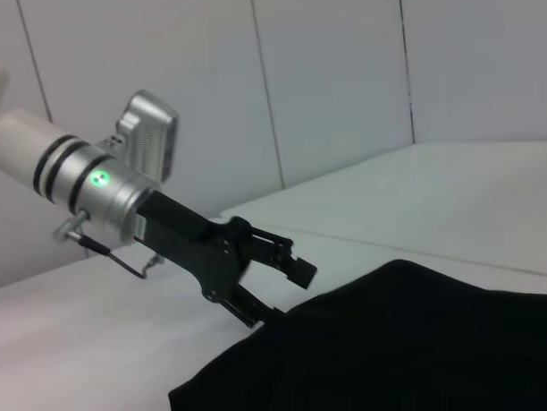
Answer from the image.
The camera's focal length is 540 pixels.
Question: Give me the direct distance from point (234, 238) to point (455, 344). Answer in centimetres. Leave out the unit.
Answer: 18.5

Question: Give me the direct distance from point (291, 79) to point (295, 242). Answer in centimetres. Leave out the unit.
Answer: 48.3

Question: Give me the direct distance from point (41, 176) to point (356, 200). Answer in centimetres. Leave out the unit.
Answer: 56.6

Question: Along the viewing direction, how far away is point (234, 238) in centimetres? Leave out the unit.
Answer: 42.8

